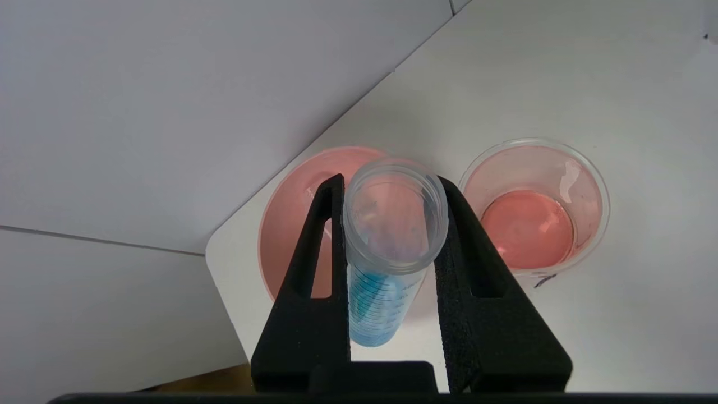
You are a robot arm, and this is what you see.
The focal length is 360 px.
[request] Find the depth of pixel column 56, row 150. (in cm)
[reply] 25.2 cm
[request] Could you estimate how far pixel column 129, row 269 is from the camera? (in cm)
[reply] 39.8 cm
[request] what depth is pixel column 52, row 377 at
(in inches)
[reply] 19.0 in
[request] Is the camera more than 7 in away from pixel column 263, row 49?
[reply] yes
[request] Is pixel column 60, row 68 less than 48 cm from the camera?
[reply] yes
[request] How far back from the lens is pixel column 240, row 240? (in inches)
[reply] 16.4 in
